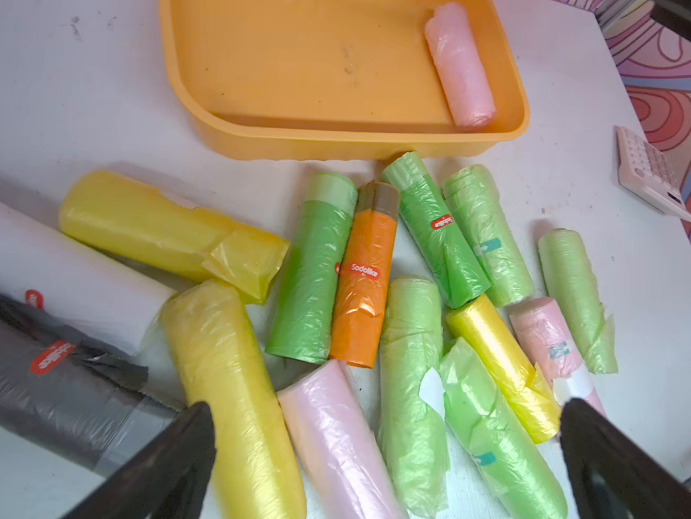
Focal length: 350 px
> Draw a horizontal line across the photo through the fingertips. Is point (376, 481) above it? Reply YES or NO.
NO
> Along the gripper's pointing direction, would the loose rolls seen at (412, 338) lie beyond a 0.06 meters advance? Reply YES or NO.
YES
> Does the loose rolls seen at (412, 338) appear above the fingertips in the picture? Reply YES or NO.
YES
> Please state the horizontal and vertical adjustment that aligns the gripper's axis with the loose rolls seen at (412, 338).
Right 0.9 inches, down 4.5 inches
